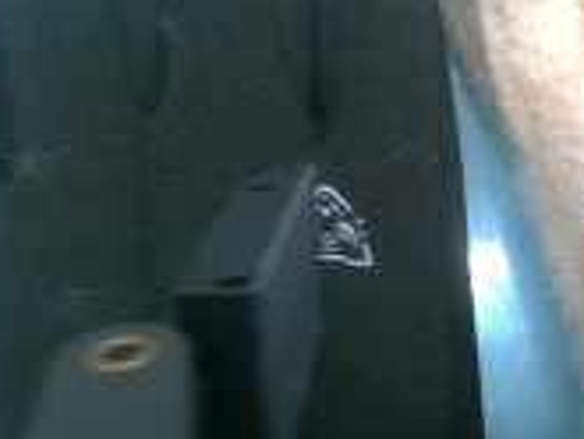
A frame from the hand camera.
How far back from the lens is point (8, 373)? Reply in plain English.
Maybe 119 mm.
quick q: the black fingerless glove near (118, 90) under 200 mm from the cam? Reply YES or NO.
YES
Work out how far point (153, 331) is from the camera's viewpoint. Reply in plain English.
Point (153, 331) sits about 80 mm away.
